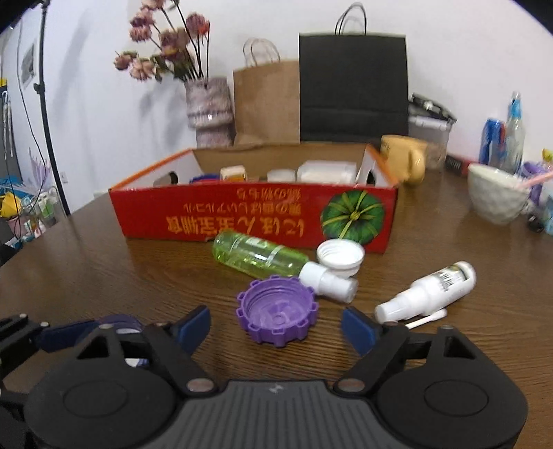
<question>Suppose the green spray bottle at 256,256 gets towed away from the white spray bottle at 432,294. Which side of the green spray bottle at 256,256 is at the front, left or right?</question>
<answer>left</answer>
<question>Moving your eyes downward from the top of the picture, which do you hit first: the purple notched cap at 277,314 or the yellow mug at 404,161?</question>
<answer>the yellow mug</answer>
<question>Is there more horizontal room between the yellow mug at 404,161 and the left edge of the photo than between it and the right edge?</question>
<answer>yes</answer>
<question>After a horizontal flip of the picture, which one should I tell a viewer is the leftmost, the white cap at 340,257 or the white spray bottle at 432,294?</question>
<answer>the white spray bottle</answer>
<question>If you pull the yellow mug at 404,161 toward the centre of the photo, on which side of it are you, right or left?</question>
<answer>left</answer>
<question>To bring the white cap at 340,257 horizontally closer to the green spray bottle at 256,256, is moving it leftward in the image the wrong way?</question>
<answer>no</answer>
